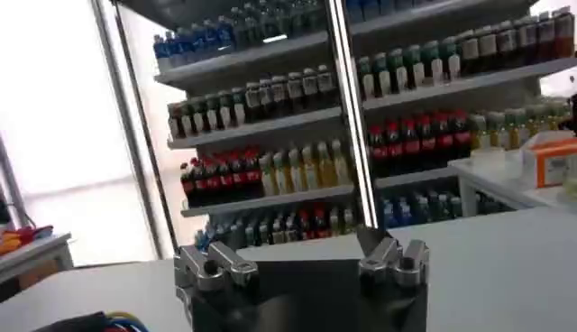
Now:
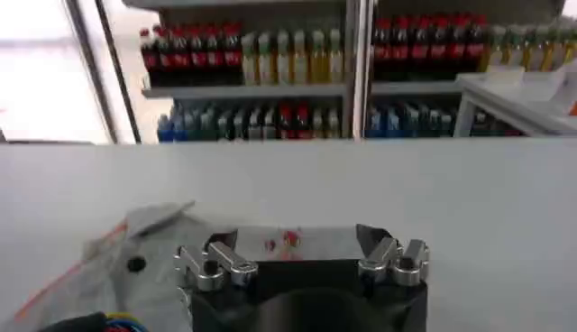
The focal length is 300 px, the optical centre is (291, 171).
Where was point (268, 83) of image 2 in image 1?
[285, 192]
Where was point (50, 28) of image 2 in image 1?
[114, 171]
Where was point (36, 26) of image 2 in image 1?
[107, 171]
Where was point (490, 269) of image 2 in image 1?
out of view
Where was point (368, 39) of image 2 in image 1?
[362, 145]
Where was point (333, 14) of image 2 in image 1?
[336, 127]
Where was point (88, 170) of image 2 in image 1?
[129, 283]
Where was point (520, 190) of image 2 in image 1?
[459, 264]
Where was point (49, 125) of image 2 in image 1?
[107, 250]
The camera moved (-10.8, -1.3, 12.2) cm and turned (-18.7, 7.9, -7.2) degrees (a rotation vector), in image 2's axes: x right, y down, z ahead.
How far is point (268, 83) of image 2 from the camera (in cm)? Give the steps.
In image 1: (285, 192)
Lens distortion: small
With the camera's turn undone = (285, 192) rotated by (18.7, -7.9, 7.2) degrees = (246, 88)
Shift in x = 246 - 268 = -22 px
Pixels from centre = 246 - 291 = -45 px
Depth = (focal length * move right - pixels from centre * move ahead) / shift = (300 * (-10.8) - (-45) * 12.2) / (-22) = (-3240 - (-549)) / (-22) = -2691 / (-22) = 122.3 cm
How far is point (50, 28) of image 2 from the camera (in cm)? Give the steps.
In image 1: (114, 171)
Lens distortion: small
With the camera's turn undone = (114, 171) rotated by (18.7, -7.9, 7.2) degrees = (45, 34)
Shift in y = 34 - 28 = 6 px, too small to triangulate
Depth ~ 183.7 cm
